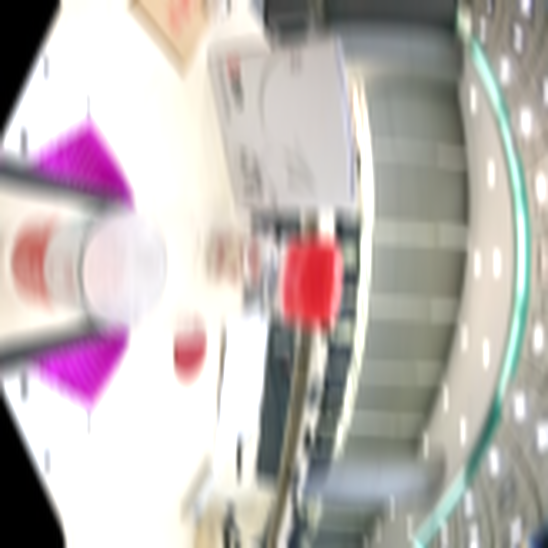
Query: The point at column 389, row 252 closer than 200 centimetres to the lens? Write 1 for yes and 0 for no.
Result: 0
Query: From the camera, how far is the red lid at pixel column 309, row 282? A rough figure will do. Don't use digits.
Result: Nine centimetres
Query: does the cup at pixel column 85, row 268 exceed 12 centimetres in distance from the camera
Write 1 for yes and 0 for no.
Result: 0
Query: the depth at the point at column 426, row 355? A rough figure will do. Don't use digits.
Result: Four hundred eighty-six centimetres
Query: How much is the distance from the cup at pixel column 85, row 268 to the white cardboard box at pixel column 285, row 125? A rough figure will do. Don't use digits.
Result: Forty-two centimetres
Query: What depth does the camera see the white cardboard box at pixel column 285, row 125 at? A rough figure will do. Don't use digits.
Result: Forty-two centimetres
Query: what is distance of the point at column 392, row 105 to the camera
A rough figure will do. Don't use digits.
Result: Four hundred nineteen centimetres
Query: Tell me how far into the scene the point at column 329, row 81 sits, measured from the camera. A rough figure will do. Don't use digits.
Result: Thirty-seven centimetres
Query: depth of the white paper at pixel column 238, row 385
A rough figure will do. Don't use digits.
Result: Sixty centimetres
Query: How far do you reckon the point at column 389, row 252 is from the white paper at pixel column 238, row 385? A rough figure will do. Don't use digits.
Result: Four hundred seventy centimetres
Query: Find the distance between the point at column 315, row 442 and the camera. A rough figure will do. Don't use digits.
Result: Five hundred fifty centimetres
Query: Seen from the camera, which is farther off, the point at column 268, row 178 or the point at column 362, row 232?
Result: The point at column 362, row 232
